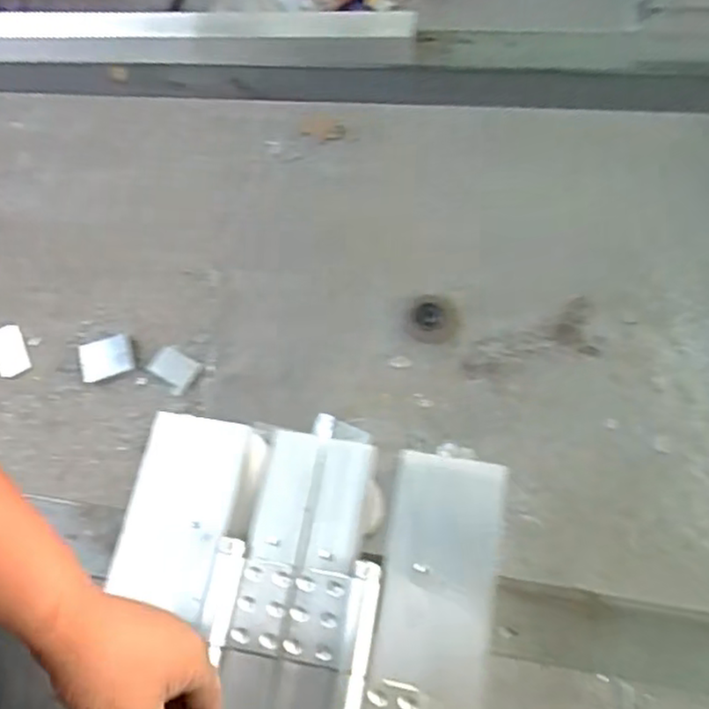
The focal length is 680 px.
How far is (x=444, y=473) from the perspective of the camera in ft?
2.19

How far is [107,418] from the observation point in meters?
1.30

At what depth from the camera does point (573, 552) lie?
1.13 m

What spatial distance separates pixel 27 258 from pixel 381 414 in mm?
817

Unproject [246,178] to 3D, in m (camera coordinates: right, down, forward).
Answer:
(-0.239, -0.391, 1.512)

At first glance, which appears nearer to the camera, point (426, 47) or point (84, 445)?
point (426, 47)

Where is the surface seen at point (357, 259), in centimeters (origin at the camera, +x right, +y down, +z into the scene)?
(0.6, -19.9, 141.9)

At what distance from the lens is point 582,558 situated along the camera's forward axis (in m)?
1.12

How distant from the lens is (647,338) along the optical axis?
130.5 centimetres

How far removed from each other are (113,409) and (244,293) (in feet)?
1.13

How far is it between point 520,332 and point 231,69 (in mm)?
691

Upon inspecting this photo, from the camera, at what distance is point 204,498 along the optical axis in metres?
0.68

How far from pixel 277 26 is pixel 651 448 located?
3.038ft

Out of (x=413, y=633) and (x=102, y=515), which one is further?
(x=102, y=515)

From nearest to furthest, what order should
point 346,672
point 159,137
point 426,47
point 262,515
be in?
point 346,672 → point 262,515 → point 426,47 → point 159,137

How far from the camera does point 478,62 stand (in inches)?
40.28

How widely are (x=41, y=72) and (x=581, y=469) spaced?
1117mm

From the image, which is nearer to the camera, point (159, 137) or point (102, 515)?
point (102, 515)

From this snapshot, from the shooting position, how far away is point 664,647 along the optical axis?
689 millimetres

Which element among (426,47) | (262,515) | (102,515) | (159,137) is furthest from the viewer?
(159,137)

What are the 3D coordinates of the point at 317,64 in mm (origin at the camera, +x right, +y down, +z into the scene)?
(-56, -444, 1045)

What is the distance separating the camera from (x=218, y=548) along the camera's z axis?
25.91 inches

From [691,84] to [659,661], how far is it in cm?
81.9
